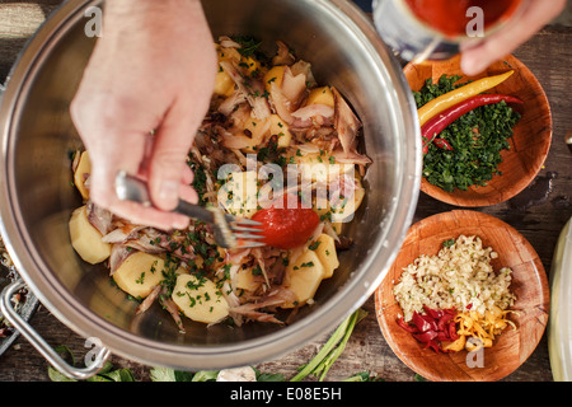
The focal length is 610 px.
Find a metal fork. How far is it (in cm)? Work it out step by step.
Location: (211, 215)
Endpoints: (116, 182), (263, 243)
Size in the image = √((263 - 116)² + (243 - 182)²) = 159 px
Actual size ≈ 12.7 cm
Distance from the camera = focal length · actual size / size in the image = 610 · 12.7 / 159 = 48.7 cm
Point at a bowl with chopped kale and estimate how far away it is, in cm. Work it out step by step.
Location: (479, 130)
Endpoints: (458, 56), (500, 202)
Size in the image = √((500 - 458)² + (202 - 56)²) = 152 px
Actual size ≈ 14.9 cm
Distance from the camera = focal length · actual size / size in the image = 610 · 14.9 / 152 = 59.8 cm
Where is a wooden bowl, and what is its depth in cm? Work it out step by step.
Location: (520, 286)
Endpoints: (448, 380), (492, 216)
Size in the image = √((492 - 448)² + (380 - 216)²) = 170 px
Actual size ≈ 15.8 cm
Distance from the camera = focal length · actual size / size in the image = 610 · 15.8 / 170 = 56.7 cm
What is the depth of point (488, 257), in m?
0.59
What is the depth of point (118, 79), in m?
0.43
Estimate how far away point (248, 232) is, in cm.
50.3
